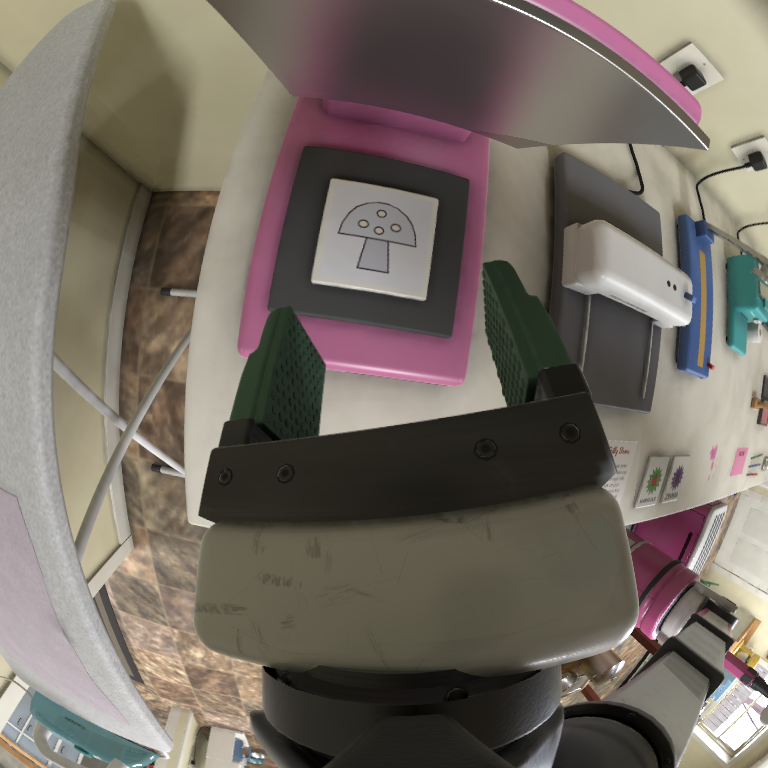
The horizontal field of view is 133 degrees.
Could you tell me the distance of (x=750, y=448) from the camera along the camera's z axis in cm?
50.9

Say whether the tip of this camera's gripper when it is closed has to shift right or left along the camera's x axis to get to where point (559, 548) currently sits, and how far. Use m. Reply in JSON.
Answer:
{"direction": "right", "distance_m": 0.026}

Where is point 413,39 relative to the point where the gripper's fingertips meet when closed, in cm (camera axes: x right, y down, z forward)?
(0.5, -7.9, -6.8)

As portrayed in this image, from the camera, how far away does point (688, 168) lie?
0.36 meters

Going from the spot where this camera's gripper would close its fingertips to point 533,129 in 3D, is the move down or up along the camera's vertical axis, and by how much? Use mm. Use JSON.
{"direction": "up", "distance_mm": 100}

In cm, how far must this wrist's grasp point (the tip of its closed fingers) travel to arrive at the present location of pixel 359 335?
13.6

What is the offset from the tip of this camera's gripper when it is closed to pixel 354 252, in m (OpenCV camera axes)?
(-0.026, -0.074, 0.107)

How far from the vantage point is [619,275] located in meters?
0.25

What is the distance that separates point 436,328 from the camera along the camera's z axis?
0.26m

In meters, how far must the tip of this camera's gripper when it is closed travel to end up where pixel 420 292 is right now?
0.13

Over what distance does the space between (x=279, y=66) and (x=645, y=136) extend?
150 millimetres

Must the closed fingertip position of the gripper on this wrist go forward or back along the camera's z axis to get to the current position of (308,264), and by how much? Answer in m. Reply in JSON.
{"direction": "forward", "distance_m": 0.110}

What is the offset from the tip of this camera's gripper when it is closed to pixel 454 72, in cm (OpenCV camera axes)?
(2.2, -8.7, -4.9)

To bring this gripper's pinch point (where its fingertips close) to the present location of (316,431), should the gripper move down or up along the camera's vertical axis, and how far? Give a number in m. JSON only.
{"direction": "down", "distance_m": 0.044}

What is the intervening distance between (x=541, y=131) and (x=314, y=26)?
0.381 ft

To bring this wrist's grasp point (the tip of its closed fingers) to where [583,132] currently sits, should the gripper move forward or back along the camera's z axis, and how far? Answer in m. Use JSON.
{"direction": "back", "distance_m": 0.035}

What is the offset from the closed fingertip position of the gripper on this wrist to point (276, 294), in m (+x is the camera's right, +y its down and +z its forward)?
(-0.086, -0.043, 0.109)

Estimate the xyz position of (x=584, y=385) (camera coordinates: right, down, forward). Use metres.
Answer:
(0.048, 0.000, 0.068)

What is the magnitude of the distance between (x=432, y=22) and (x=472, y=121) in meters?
0.11

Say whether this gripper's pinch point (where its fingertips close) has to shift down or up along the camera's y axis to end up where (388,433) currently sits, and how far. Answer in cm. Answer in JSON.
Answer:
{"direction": "down", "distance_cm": 3.6}
